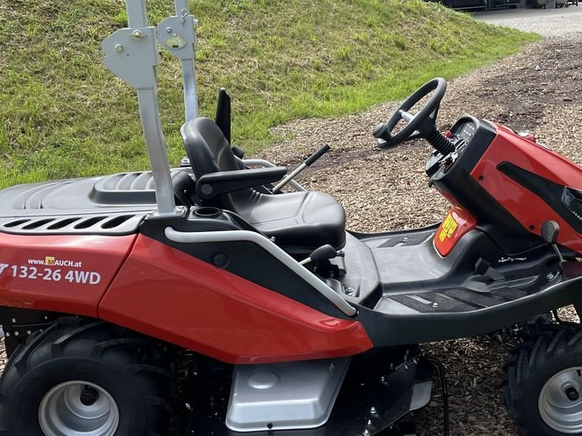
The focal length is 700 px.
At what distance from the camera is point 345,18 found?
1374 centimetres

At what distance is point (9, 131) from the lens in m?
7.71

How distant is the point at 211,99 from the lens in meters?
9.23

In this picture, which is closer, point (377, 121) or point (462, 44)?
point (377, 121)

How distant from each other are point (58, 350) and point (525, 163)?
1834 millimetres

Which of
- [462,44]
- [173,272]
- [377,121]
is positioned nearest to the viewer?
[173,272]

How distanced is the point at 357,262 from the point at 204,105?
21.0 ft

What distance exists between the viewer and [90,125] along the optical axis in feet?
26.6

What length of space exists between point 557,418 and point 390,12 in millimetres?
13335

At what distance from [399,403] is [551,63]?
11079 millimetres

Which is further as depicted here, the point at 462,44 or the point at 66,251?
the point at 462,44

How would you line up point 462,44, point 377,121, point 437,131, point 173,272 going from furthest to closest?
point 462,44 > point 377,121 > point 437,131 > point 173,272

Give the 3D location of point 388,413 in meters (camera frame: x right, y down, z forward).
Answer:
(0.34, 0.68, 2.45)

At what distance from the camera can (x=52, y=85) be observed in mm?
8702

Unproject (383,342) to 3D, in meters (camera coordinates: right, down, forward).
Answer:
(0.33, 0.44, 2.49)

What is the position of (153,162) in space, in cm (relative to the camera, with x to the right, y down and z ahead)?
(-43, -18, 222)

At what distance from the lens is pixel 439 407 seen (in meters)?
2.88

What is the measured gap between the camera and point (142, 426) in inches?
99.9

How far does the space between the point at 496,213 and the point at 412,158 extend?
425 cm

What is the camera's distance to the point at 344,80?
11.1 m

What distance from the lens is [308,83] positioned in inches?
418

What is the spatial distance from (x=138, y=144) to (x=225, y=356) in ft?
18.5
